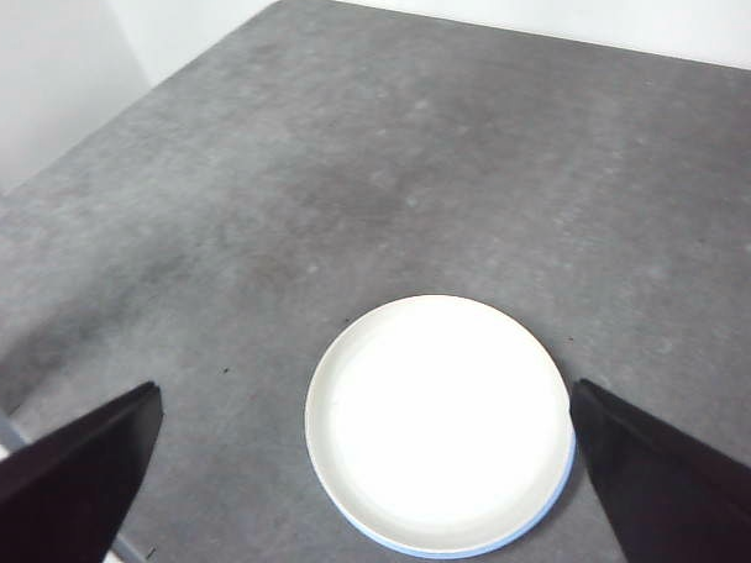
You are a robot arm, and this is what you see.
side shift to align with the blue plate at (540, 514):
Right by 119 mm
side shift to align with the white plate at (439, 420):
Right by 59 mm
the blue plate at (540, 514) along-axis offset from fingertips:
190 mm
